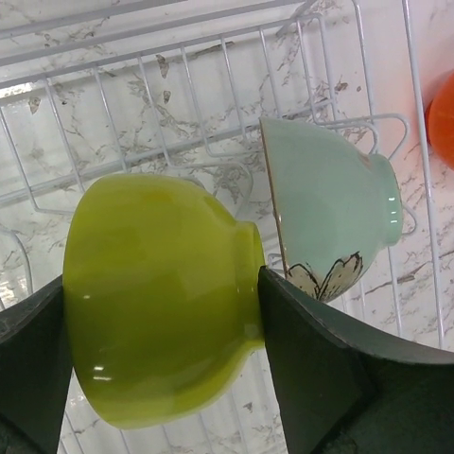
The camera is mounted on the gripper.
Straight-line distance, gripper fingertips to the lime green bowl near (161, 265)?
1.0 inches.
